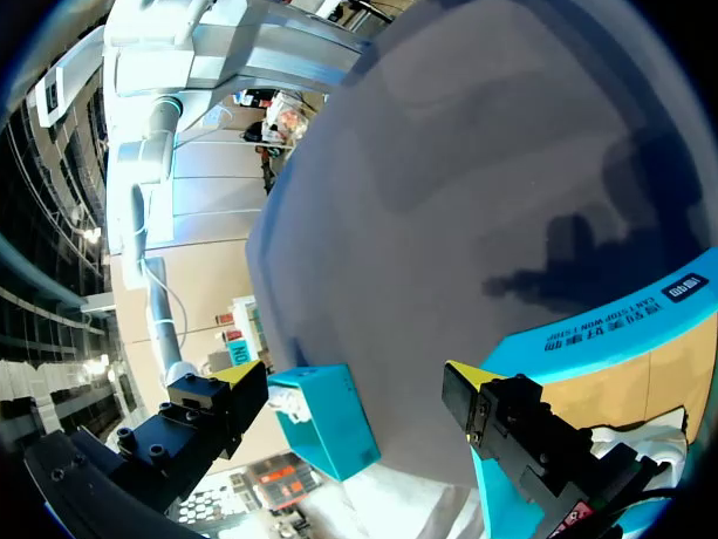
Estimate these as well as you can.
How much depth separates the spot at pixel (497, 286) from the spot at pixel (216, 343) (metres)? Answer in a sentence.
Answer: The distance from the camera to the spot at pixel (216, 343) exceeds that to the spot at pixel (497, 286) by 1.69 m.
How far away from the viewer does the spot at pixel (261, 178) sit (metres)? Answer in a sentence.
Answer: The estimated depth of the spot at pixel (261, 178) from the camera is 2.68 m.
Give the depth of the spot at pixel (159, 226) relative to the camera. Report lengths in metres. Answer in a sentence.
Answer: The spot at pixel (159, 226) has a depth from the camera of 1.56 m.
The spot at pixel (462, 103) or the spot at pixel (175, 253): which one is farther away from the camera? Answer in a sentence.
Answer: Depth comparison of the spot at pixel (462, 103) and the spot at pixel (175, 253): the farther is the spot at pixel (175, 253).
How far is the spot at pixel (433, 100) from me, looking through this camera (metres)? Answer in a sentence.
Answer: The camera sees the spot at pixel (433, 100) at a depth of 0.32 m.
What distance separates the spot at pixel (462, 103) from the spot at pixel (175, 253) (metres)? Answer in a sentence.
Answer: The Euclidean distance from the spot at pixel (462, 103) to the spot at pixel (175, 253) measures 2.42 m.
